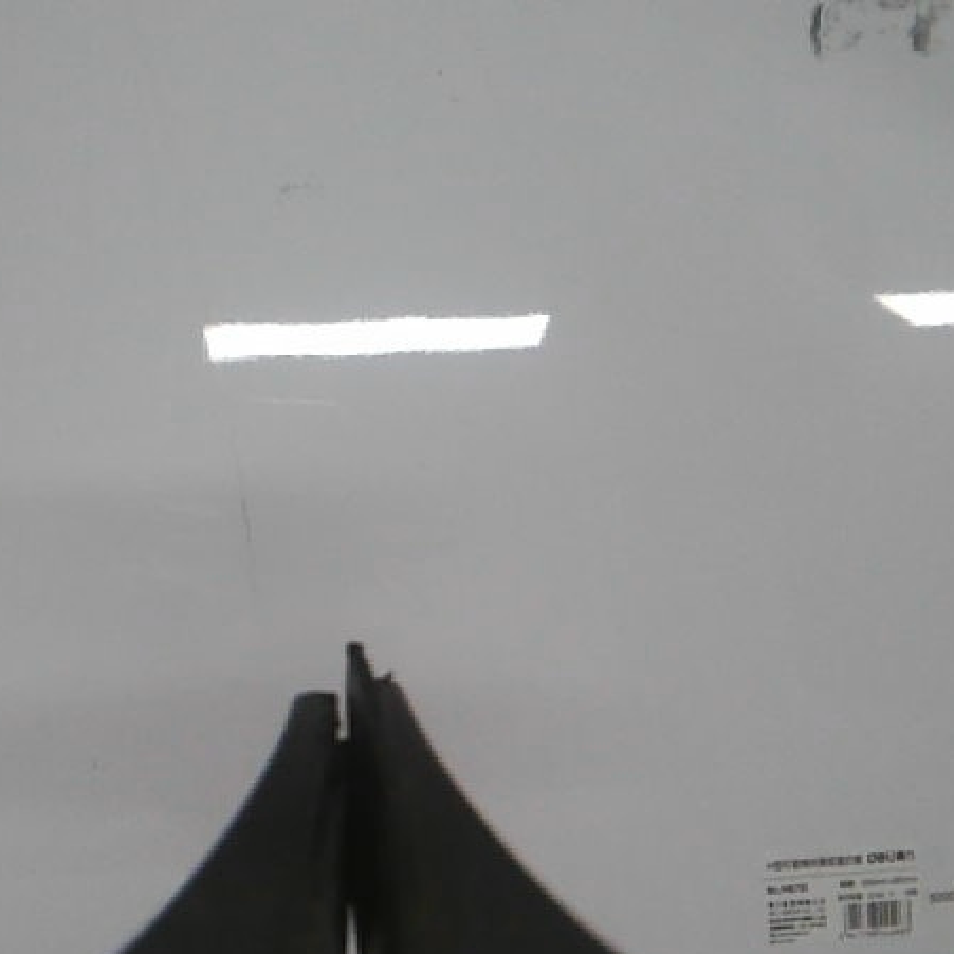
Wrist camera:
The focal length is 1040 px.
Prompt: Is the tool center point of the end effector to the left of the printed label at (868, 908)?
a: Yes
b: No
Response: a

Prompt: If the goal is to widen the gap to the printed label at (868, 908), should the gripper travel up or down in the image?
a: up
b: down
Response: a

